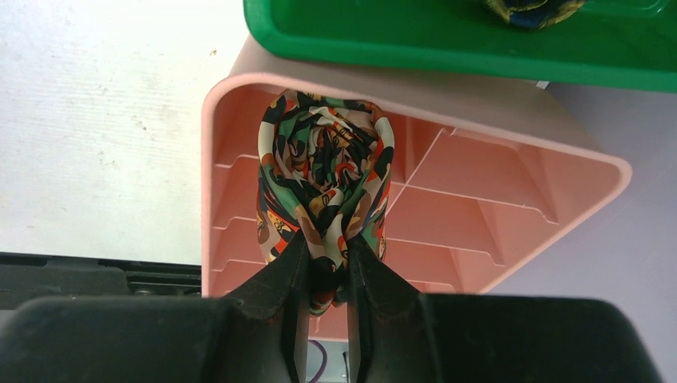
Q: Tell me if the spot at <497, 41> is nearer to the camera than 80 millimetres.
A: no
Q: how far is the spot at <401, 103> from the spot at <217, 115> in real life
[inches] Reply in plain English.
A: Straight-line distance, the spot at <217, 115> to the spot at <401, 103>: 3 inches.
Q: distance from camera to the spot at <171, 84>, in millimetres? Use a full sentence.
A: The depth of the spot at <171, 84> is 236 millimetres.
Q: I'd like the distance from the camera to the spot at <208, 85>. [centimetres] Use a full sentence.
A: From the lens, the spot at <208, 85> is about 24 centimetres away.
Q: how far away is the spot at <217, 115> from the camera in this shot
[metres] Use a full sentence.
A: The spot at <217, 115> is at a depth of 0.16 metres.
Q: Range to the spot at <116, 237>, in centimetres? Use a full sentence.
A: From the viewpoint of this photo, the spot at <116, 237> is 37 centimetres away.
